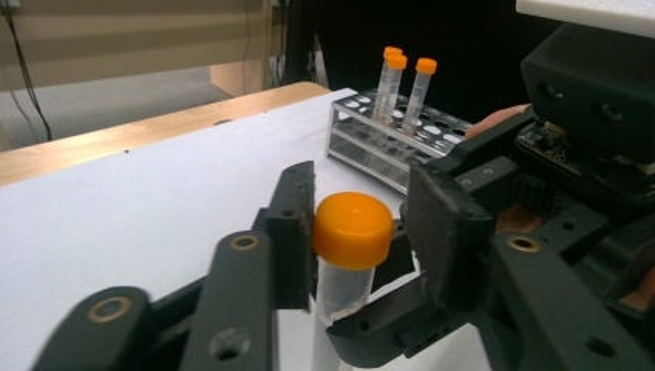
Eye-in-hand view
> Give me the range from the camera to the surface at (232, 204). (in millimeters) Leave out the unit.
331
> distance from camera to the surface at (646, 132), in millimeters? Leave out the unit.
101
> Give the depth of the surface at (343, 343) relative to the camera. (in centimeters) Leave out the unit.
9.8
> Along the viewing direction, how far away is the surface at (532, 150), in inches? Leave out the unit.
5.2
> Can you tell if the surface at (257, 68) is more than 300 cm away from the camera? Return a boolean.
false
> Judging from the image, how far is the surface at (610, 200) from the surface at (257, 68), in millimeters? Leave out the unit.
1830
